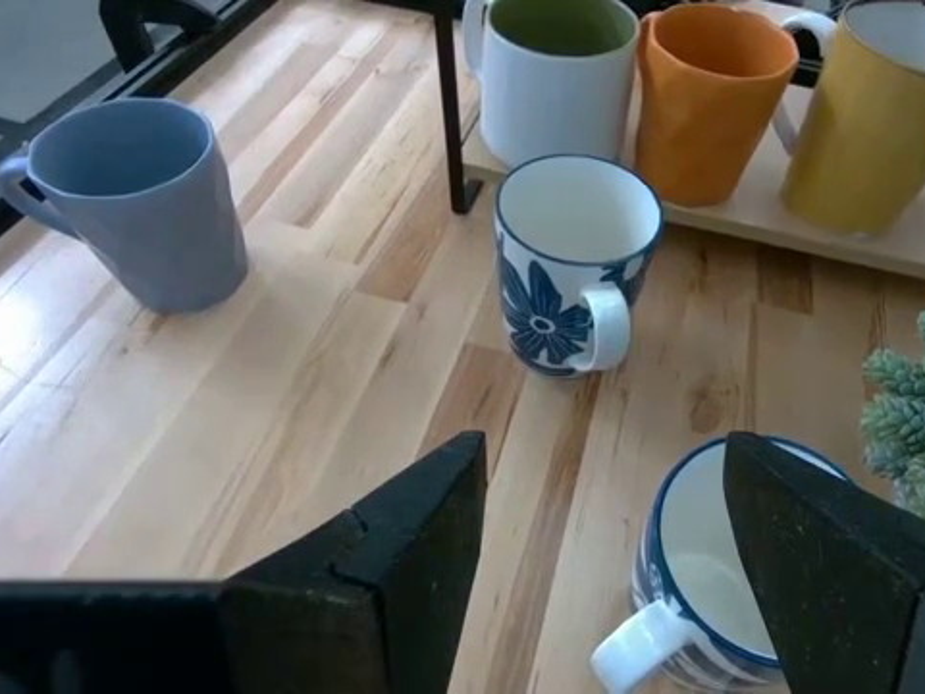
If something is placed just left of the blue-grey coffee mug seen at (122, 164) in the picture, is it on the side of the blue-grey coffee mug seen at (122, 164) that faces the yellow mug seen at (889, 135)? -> No
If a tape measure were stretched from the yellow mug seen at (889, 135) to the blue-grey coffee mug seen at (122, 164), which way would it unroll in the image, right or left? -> Left
